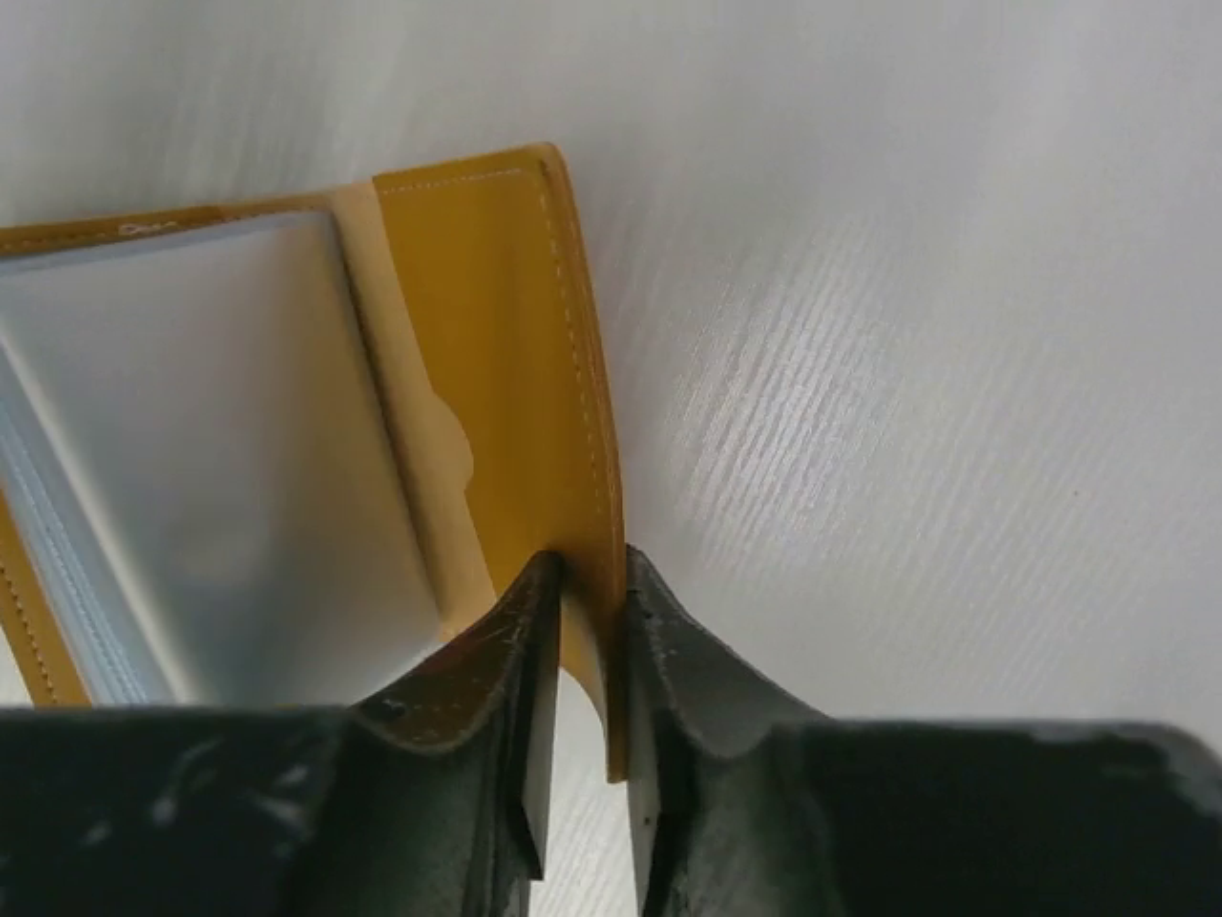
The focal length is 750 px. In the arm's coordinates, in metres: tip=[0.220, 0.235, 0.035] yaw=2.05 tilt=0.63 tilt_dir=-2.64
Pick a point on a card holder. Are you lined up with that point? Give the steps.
Card holder: pixel (464, 258)
Going straight down, the gripper lands at: (592, 566)
Gap right in the picture ≈ -0.023 m
Gap up in the picture ≈ 0.059 m
Picture right, in the arm's axes = (cos(yaw), sin(yaw)) = (cos(2.05), sin(2.05)) = (-0.461, 0.887)
Picture up, in the arm's axes = (-sin(yaw), cos(yaw)) = (-0.887, -0.461)
Move = gap right × picture right + gap up × picture up = -0.023 × (-0.461, 0.887) + 0.059 × (-0.887, -0.461) = (-0.042, -0.048) m
Goal = tip + move = (0.220, 0.235) + (-0.042, -0.048) = (0.178, 0.187) m
Distance to move = √((-0.042)² + (-0.048)²) = 0.064 m
Lined up (within 0.02 m)? 0.064 ≥ 0.02, so no
